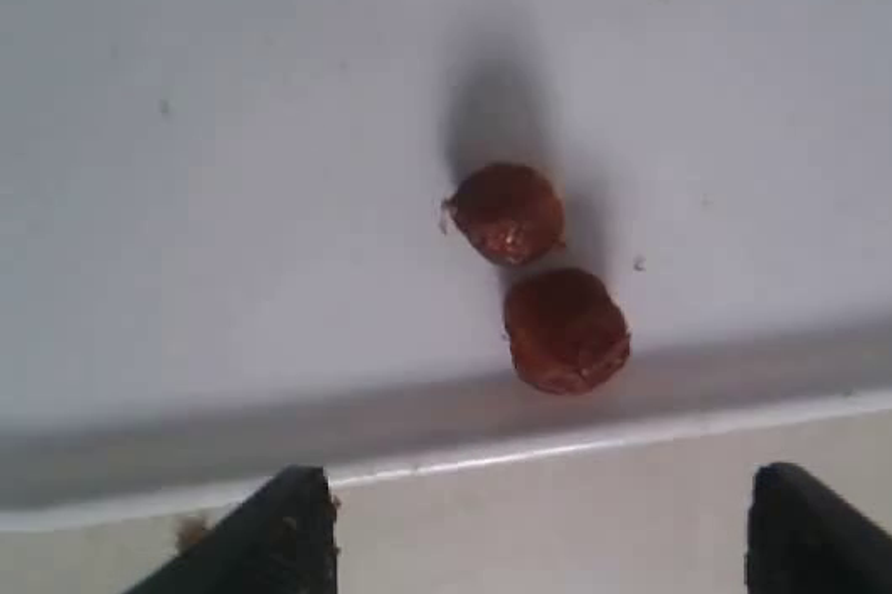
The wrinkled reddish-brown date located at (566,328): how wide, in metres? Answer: 0.025 metres
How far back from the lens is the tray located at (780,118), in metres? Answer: 0.184 metres
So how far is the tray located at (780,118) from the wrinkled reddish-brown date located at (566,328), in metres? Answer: 0.067 metres
